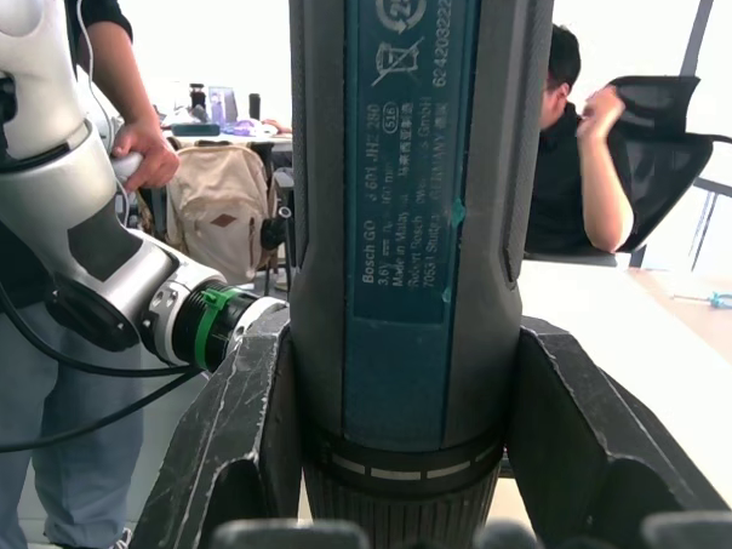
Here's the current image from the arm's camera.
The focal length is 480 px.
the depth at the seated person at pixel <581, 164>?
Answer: 94.6 centimeters
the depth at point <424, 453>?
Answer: 7.5 centimeters
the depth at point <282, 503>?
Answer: 6.2 centimeters
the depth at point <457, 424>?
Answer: 7.5 centimeters
